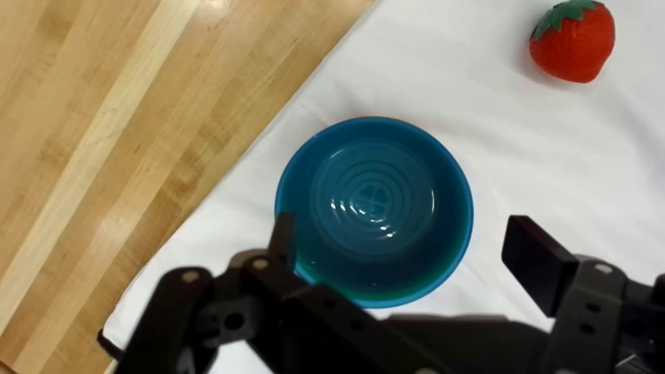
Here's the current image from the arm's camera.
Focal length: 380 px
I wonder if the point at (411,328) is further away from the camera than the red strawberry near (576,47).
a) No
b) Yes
a)
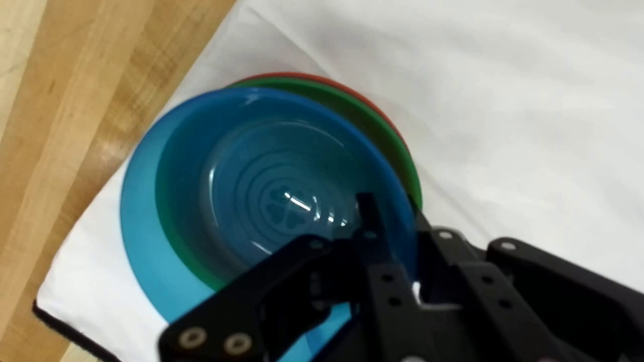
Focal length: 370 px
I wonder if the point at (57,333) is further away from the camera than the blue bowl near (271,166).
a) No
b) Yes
b)
